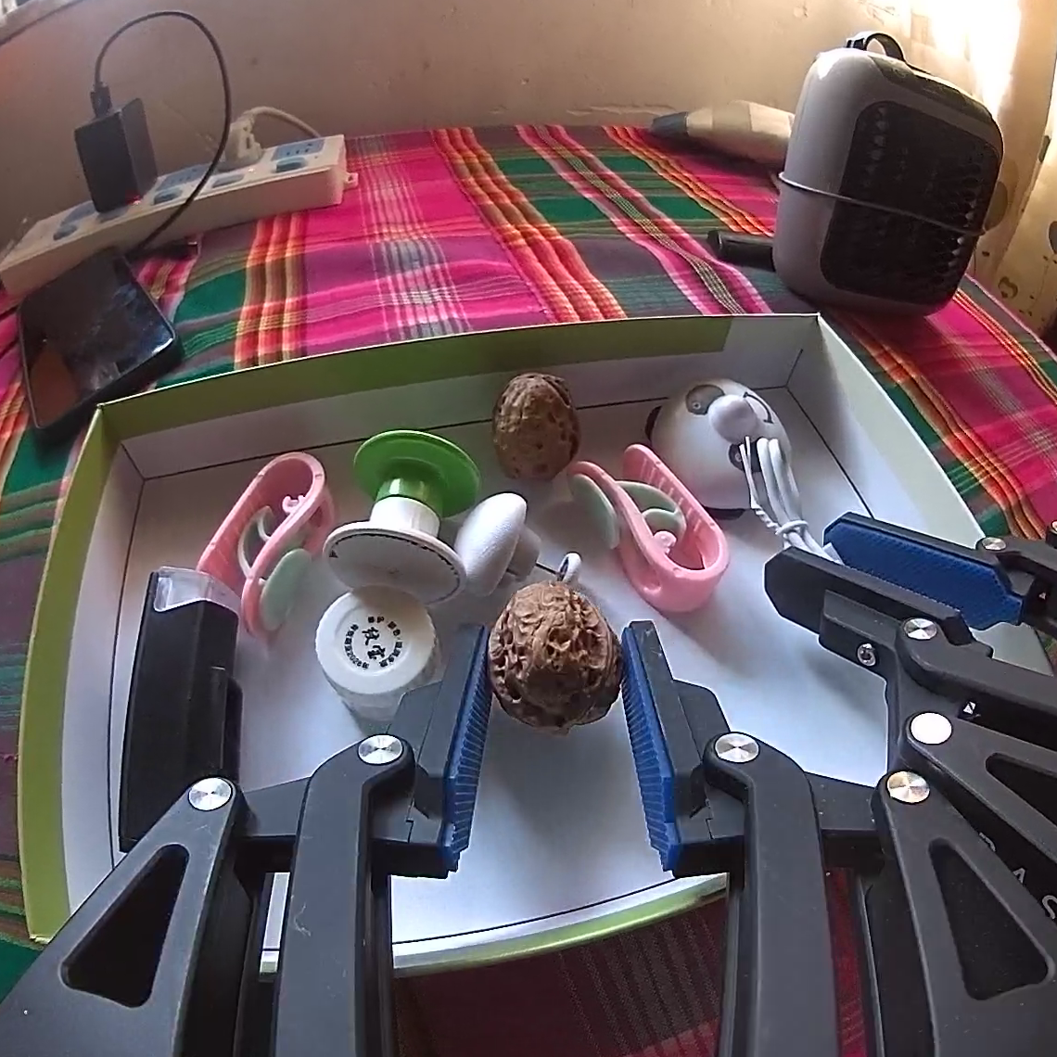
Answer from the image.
Operator: Which is farther out, the walnut at <553, 648> or the plaid cloth?
Robot: The plaid cloth.
Operator: How much is the width of the walnut at <553, 648>?
Robot: About 2.6 centimetres.
